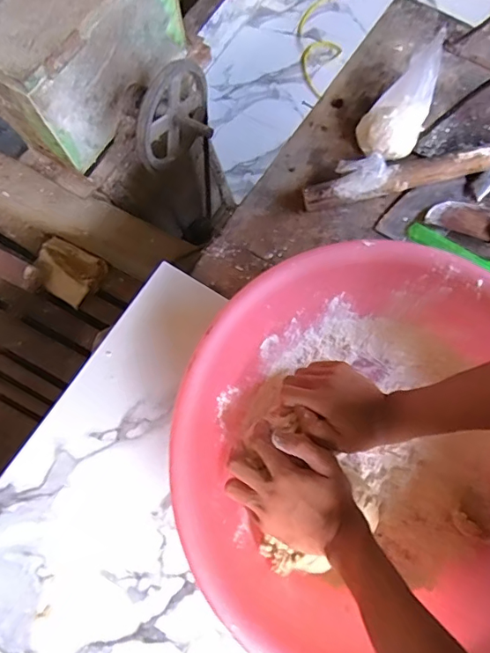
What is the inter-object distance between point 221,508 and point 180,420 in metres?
0.097

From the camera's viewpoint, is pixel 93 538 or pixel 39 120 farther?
pixel 39 120

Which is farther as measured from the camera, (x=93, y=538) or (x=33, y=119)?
(x=33, y=119)

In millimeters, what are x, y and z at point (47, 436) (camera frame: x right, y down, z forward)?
(-233, 128, 622)

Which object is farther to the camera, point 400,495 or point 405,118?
point 405,118

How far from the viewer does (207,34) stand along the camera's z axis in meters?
1.657

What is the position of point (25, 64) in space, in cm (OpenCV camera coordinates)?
(-30.6, -37.1, 68.7)

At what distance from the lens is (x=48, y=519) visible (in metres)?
0.600

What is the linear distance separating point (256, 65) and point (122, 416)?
1.610 m

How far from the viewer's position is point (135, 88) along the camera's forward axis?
891mm

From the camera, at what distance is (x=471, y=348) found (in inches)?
21.89

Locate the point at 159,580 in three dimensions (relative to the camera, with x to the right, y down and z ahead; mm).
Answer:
(-91, 275, 574)

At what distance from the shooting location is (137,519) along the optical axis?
1.935 ft

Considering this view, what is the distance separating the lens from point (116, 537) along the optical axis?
1.932 ft

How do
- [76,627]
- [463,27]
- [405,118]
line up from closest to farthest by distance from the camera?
[76,627], [405,118], [463,27]

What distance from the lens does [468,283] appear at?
511 mm

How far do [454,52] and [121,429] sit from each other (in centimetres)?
74.9

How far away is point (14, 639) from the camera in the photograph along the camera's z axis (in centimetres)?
57.5

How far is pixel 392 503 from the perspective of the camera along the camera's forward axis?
1.828ft

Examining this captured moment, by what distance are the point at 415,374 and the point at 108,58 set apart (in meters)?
0.697

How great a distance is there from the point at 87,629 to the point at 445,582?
38.2cm

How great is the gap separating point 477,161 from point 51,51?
62.8 cm

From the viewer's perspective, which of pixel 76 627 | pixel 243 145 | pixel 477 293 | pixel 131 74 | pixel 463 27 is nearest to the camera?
pixel 477 293
